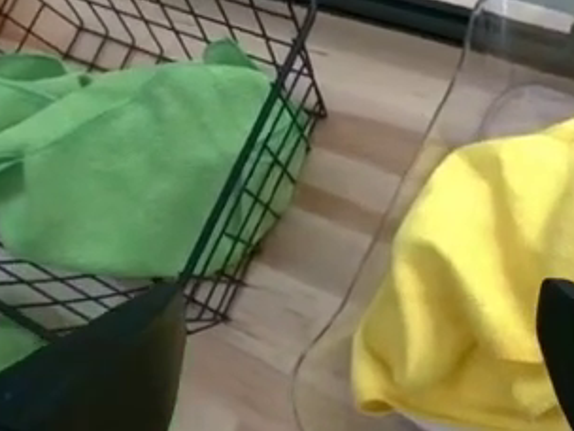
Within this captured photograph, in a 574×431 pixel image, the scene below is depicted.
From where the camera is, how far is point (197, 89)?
0.412 metres

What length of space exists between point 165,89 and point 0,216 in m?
0.132

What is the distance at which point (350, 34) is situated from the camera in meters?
0.440

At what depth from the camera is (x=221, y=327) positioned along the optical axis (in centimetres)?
42.0

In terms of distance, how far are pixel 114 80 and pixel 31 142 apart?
2.88 inches

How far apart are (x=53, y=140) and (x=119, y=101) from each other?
2.00 inches

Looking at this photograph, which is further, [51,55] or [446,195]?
[51,55]

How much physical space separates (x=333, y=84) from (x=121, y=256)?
7.37 inches

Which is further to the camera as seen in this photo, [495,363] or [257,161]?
[257,161]

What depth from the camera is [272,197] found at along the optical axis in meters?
0.394

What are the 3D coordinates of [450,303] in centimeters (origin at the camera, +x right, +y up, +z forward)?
(7.7, -4.1, 28.9)

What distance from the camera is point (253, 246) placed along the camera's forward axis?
42.4cm

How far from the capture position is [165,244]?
1.280ft

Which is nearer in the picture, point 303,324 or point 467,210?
point 467,210

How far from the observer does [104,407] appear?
2.98 inches

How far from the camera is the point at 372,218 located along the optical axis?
1.333ft

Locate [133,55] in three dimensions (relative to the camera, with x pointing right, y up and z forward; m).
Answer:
(-0.123, 0.129, 0.496)
